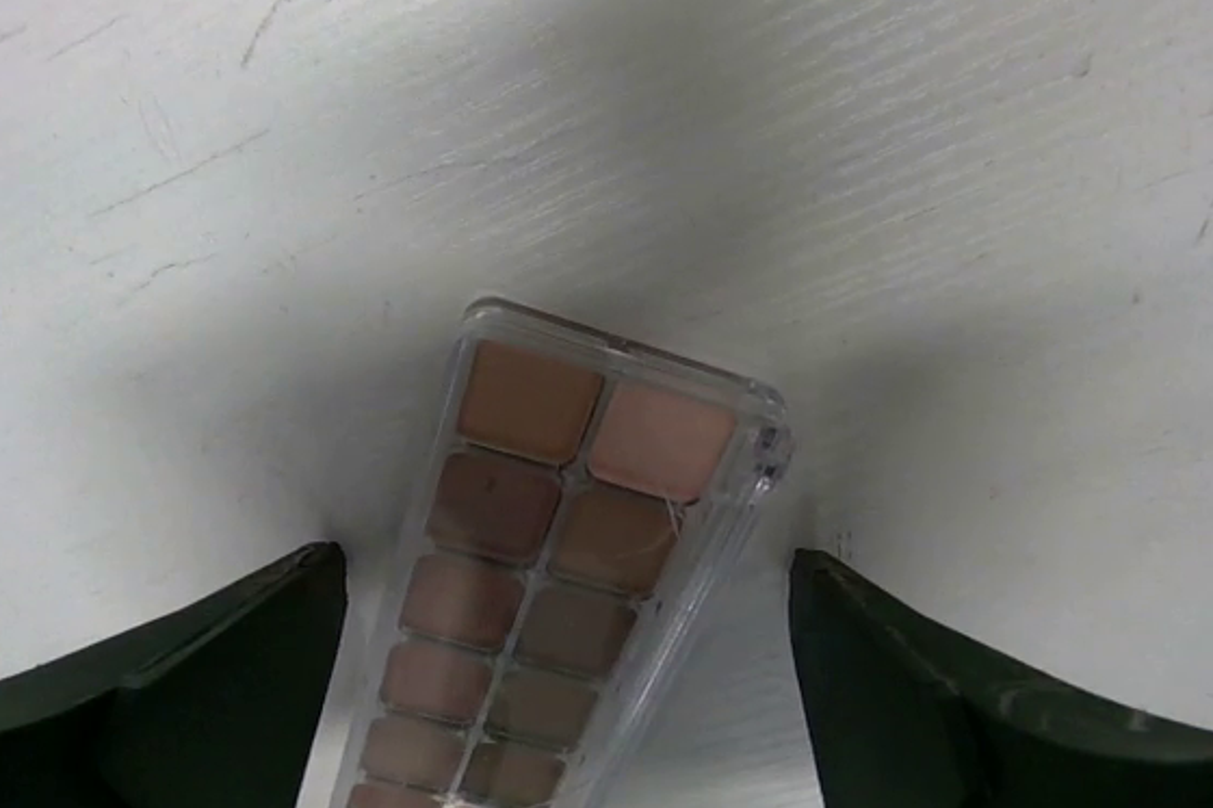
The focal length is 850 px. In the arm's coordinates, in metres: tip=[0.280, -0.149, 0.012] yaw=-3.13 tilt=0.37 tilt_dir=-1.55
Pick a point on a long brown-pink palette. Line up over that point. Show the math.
Long brown-pink palette: at (566, 646)
Going straight down, the gripper lands at: (561, 565)
Error right in the picture: about 0.000 m
Error up in the picture: about -0.015 m
Picture right, in the arm's axes = (cos(yaw), sin(yaw)) = (cos(-3.13), sin(-3.13)) = (-1.000, -0.012)
Picture up, in the arm's axes = (-sin(yaw), cos(yaw)) = (0.012, -1.000)
Move = error right * picture right + error up * picture up = 0.000 * (-1.000, -0.012) + (-0.015) * (0.012, -1.000) = (0.000, 0.015) m
Target = tip + move = (0.280, -0.149) + (0.000, 0.015) = (0.280, -0.134) m
Distance to move = sqrt(0.000^2 + 0.015^2) = 0.015 m
Lined up before the move (within 0.02 m)? 0.015 < 0.02, so yes
